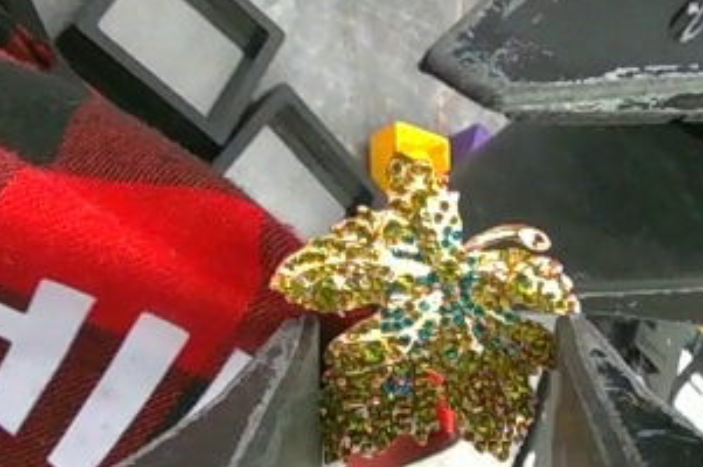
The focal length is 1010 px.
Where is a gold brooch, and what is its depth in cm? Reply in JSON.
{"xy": [447, 349], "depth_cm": 14.1}
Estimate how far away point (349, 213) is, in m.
0.439
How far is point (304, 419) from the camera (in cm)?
10.9
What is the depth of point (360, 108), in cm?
47.0
